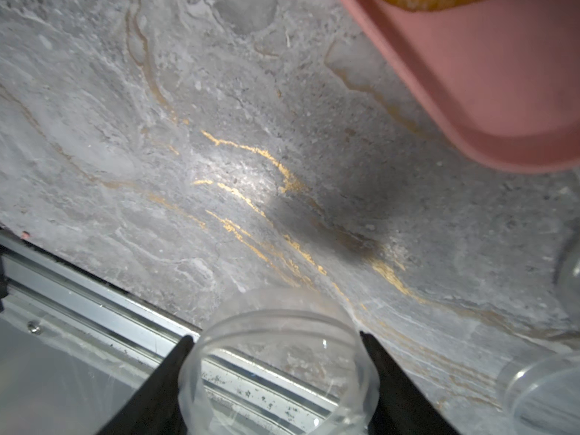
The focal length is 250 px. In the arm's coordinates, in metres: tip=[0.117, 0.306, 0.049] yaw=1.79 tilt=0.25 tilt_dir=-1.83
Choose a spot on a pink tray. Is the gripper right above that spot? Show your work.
Pink tray: at (521, 68)
Where the gripper would land: (298, 280)
Error right in the image ≈ 0.072 m
Error up in the image ≈ 0.094 m
Image right, in the arm's axes = (cos(yaw), sin(yaw)) = (cos(1.79), sin(1.79)) = (-0.217, 0.976)
Image up, in the arm's axes = (-sin(yaw), cos(yaw)) = (-0.976, -0.217)
Move = error right · image right + error up · image up = 0.072 · (-0.217, 0.976) + 0.094 · (-0.976, -0.217) = (-0.107, 0.050) m
Target = tip + move = (0.117, 0.306) + (-0.107, 0.050) = (0.010, 0.356) m
Length of the move = √((-0.107)² + 0.050²) = 0.118 m
Lined up (within 0.02 m)? 0.118 ≥ 0.02, so no
